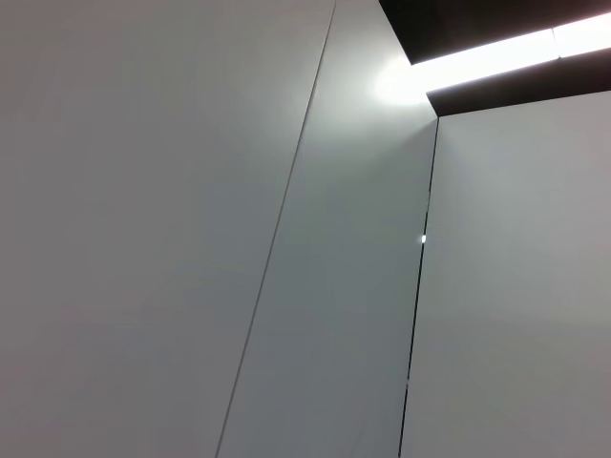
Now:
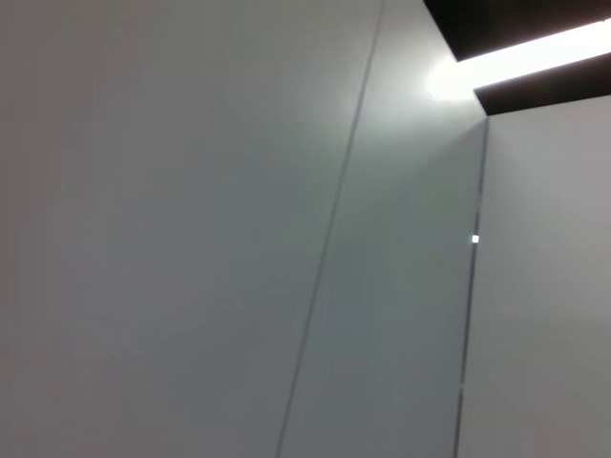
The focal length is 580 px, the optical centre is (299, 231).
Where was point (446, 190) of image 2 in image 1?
[397, 190]
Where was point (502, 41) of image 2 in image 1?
[454, 45]
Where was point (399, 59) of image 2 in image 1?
[352, 58]
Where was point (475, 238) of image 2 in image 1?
[423, 237]
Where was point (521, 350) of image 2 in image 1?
[467, 349]
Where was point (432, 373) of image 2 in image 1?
[380, 372]
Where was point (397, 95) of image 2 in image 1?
[350, 94]
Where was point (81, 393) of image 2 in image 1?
out of view
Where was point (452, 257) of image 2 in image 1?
[401, 257]
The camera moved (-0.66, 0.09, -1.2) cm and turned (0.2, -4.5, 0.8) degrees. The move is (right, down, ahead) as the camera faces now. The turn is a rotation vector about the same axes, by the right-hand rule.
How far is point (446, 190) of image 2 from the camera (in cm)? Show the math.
In image 1: (397, 190)
Lens distortion: small
Without the rotation = (397, 190) rotated by (-0.2, 4.5, -0.8) degrees = (444, 190)
Parallax in x = 444 - 446 = -2 px, too small to triangulate
Estimated depth ≈ 93.7 cm
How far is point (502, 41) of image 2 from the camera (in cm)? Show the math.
In image 1: (454, 45)
Lens distortion: small
Without the rotation = (454, 45) rotated by (-0.2, 4.5, -0.8) degrees = (501, 40)
Parallax in x = 501 - 502 = -1 px, too small to triangulate
Estimated depth ≈ 285.8 cm
